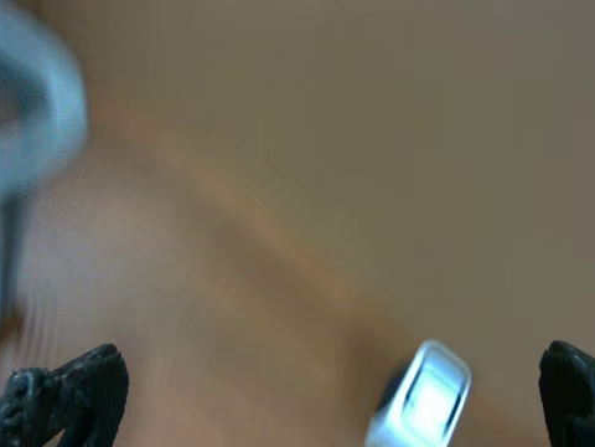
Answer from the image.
Which of the surface at <135, 132> and the surface at <414, 360> is the camera farther from?
the surface at <135, 132>

If you measured straight from the surface at <181, 394> to the surface at <517, 20> with a ruler, what would you get? Don't use digits.
fifty-two centimetres

Need depth of the surface at <517, 20> from the camera. Don't use digits.
thirty-six centimetres

Say whether the surface at <431, 354> is located less than 25 centimetres from the camera that shot this. (yes/no)
no

I want the one farther from the camera, the surface at <310, 130> or the surface at <487, 18>.
the surface at <310, 130>

